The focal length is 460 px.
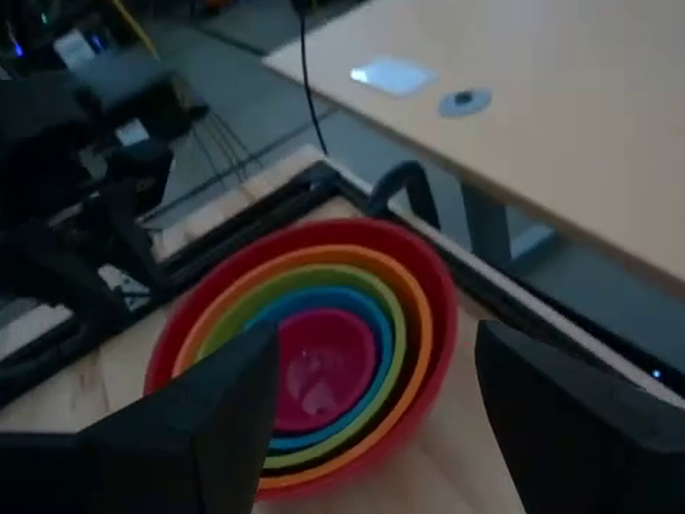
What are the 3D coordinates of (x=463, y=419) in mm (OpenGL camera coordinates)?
(98, -132, -378)

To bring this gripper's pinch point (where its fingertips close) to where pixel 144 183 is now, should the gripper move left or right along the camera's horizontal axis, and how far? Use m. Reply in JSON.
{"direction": "left", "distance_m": 0.159}

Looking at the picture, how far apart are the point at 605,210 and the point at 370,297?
9.59 inches

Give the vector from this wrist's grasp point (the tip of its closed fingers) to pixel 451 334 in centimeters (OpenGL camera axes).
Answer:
(6.3, -3.2, -19.6)

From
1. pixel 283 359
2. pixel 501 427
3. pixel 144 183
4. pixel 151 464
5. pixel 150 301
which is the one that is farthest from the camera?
pixel 150 301

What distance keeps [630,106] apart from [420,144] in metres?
0.248

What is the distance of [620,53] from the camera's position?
0.635 m

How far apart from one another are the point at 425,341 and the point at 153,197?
0.235 metres

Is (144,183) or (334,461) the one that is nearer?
(334,461)

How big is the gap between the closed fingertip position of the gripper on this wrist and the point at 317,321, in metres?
0.317

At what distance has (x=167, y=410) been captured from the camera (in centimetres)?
6.3

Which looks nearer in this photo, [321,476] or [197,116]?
[321,476]

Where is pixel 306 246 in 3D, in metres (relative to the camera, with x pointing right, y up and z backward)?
(-0.036, 0.010, -0.452)

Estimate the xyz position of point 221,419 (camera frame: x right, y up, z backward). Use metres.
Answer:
(-0.018, -0.024, -0.067)

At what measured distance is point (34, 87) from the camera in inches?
10.22

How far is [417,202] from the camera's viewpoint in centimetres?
61.8

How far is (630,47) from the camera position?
2.095ft

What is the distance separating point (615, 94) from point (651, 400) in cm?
62.0

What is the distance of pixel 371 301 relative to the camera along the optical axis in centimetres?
40.0

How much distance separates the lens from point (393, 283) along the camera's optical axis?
39.2 cm

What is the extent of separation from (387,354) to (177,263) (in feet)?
1.330

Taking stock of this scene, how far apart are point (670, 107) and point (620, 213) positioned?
18.5cm

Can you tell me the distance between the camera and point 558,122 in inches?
22.44

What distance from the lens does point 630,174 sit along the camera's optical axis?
0.469 metres

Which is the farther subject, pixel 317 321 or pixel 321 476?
pixel 317 321

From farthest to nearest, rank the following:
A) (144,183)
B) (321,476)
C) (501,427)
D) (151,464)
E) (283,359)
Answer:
(283,359) → (144,183) → (321,476) → (501,427) → (151,464)

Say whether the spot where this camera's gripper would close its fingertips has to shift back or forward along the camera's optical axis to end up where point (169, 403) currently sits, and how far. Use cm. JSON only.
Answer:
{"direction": "back", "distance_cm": 4.4}
